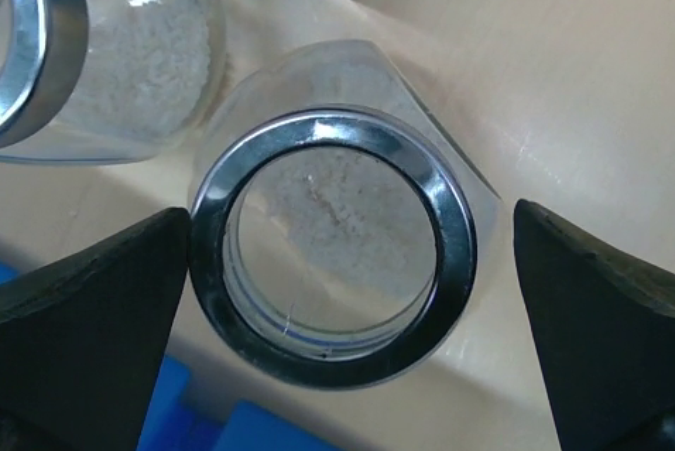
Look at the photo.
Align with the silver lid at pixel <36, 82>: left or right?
left

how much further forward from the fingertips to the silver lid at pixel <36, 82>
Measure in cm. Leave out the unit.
1.3

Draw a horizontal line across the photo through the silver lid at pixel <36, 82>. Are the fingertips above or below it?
below

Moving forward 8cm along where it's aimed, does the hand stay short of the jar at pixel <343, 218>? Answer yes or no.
no

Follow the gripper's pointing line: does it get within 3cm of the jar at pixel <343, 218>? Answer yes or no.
no

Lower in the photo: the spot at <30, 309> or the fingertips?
the spot at <30, 309>

